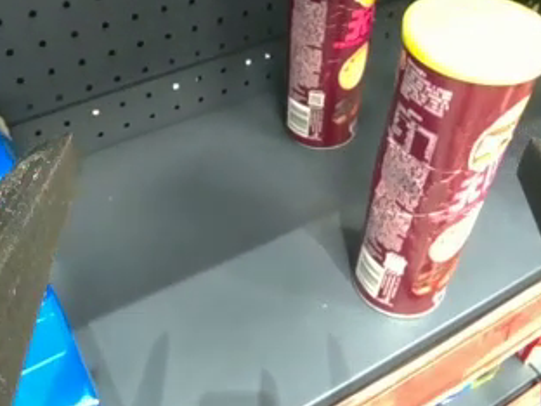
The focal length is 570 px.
Operator: How far back from the lens is the spot at pixel <28, 14>? Tell me briefly.
Robot: Around 15.9 in.
Operator: In terms of distance from the camera, does the spot at pixel <188, 384> exceed the spot at pixel <479, 248>?
Robot: no
Operator: Which of the spot at pixel <219, 118> and the spot at pixel <125, 205> is at the front, depth-wise? Tell me briefly.
Robot: The spot at pixel <125, 205>, I think.
Operator: Tell me how far it is between the spot at pixel <479, 248> and the spot at pixel <219, 118>. Answer in a sentence.
Robot: They're about 10.3 in apart.
Operator: Taking the spot at pixel <441, 65> as the closer one, how much farther is the spot at pixel <399, 313>? Tell me briefly.
Robot: Looks like 5.8 in.
Operator: Please give distance of the spot at pixel <399, 313> from the spot at pixel <188, 384>. Tell me briefly.
Robot: 6.0 in
